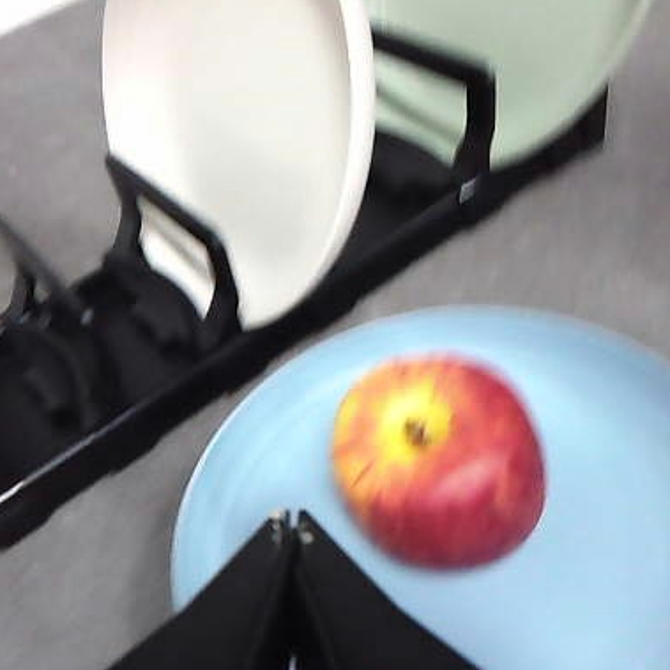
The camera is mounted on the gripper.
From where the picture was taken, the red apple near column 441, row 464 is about 24.7 cm away.
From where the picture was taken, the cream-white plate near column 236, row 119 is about 37.2 cm away.
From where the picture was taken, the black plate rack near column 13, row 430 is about 35.5 cm away.
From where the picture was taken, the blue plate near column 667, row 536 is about 27.1 cm away.
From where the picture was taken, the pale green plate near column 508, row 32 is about 39.2 cm away.
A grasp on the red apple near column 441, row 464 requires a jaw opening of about 6.7 cm.
